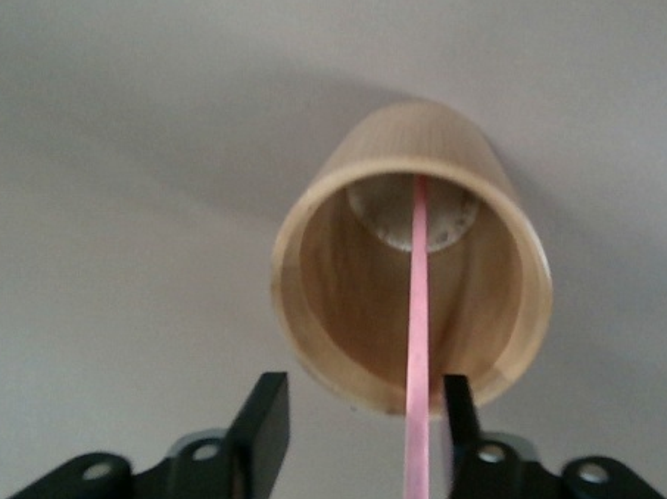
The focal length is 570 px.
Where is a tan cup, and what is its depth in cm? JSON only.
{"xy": [340, 256], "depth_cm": 22.8}
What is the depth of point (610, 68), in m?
0.27
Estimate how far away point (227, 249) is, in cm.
29.8
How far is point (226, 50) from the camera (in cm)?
26.8
